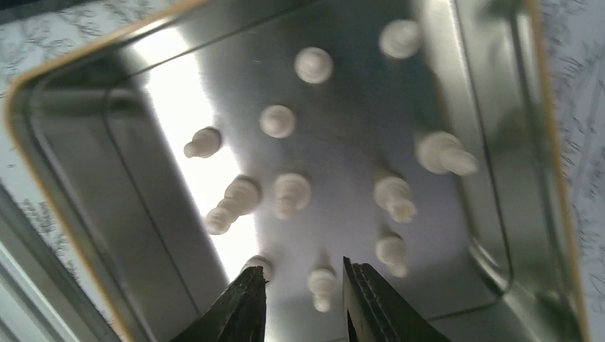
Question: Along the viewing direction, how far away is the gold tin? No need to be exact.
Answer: 6 inches

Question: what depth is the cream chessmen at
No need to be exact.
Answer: 6 inches

